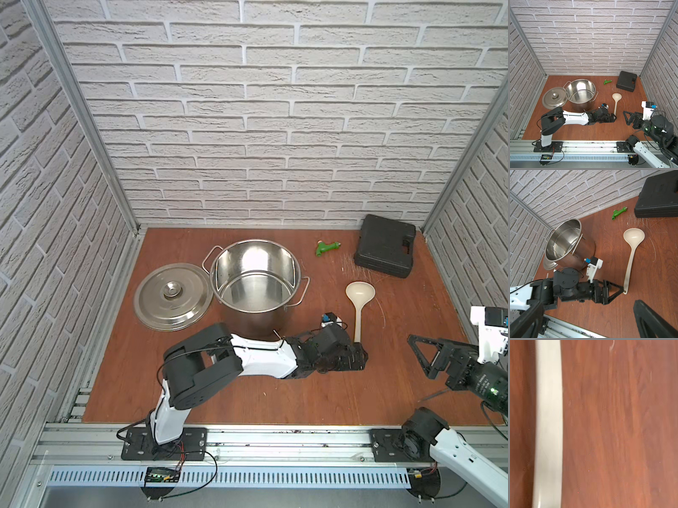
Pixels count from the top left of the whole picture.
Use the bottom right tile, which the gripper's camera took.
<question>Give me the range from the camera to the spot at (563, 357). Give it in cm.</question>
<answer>Looks like 15.6 centimeters.</answer>
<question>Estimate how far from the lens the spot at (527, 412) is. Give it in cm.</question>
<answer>Roughly 12.9 centimeters.</answer>
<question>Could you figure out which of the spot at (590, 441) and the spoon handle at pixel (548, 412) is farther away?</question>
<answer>Looks like the spot at (590, 441).</answer>
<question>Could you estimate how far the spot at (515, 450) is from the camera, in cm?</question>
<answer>12.0 centimeters.</answer>
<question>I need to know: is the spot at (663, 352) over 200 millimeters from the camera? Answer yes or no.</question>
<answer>Yes</answer>
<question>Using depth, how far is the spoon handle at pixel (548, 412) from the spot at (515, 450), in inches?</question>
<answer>Somewhere around 1.0 inches.</answer>
